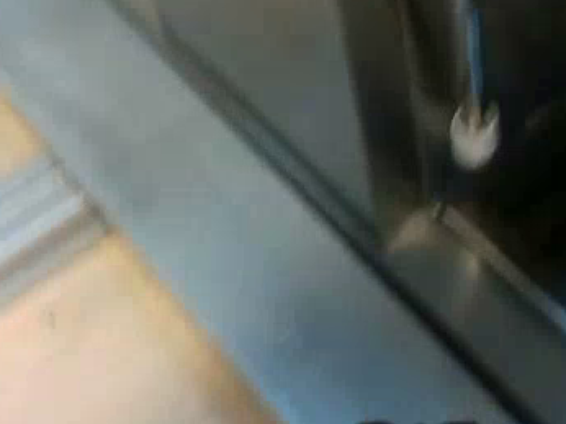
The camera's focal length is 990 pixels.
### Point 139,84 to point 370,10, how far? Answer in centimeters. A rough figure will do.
Approximately 14 centimeters

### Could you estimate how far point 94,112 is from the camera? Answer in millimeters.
Approximately 345 millimeters

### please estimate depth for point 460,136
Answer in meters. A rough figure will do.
Approximately 0.29 meters

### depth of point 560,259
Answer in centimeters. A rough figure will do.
Approximately 29 centimeters

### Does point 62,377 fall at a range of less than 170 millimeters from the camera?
No

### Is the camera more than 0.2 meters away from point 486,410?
Yes

